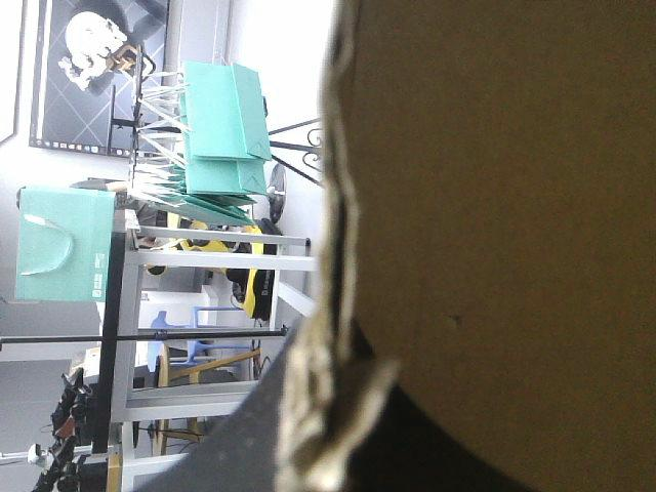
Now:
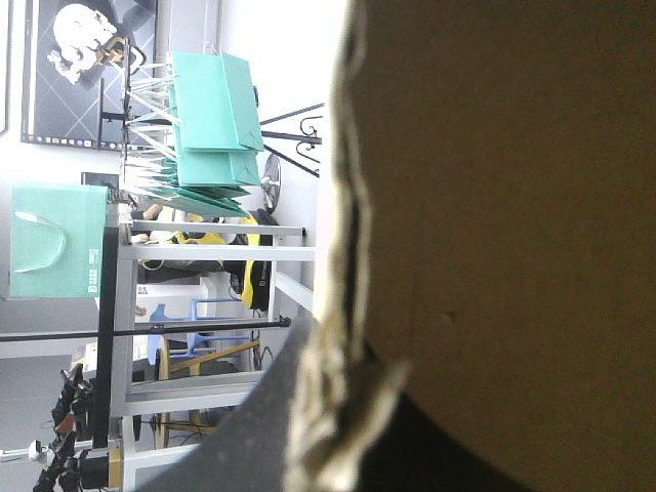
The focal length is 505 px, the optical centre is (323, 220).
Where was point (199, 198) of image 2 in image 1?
[206, 205]
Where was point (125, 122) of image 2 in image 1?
[136, 129]
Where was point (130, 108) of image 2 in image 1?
[141, 115]
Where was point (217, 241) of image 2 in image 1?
[221, 249]
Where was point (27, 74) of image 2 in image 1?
[37, 79]
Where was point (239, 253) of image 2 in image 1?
[242, 261]
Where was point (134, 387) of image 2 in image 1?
[135, 394]
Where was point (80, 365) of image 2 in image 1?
[81, 369]
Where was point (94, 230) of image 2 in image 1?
[102, 234]
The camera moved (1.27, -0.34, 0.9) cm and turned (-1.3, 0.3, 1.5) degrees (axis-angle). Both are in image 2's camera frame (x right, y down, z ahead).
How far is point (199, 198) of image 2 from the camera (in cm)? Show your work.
Same point in image 1: (206, 205)
Lens distortion: small
With the camera's turn undone = (206, 205) rotated by (1.3, -0.3, -1.5) degrees = (203, 197)
Parallax in x = 203 - 199 = 4 px, too small to triangulate
Depth: about 202.8 cm
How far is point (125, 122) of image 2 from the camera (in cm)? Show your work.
Same point in image 1: (136, 129)
Lens distortion: small
With the camera's turn undone = (136, 129) rotated by (1.3, -0.3, -1.5) degrees = (130, 122)
Parallax in x = 130 - 125 = 5 px, too small to triangulate
Depth: about 205.9 cm
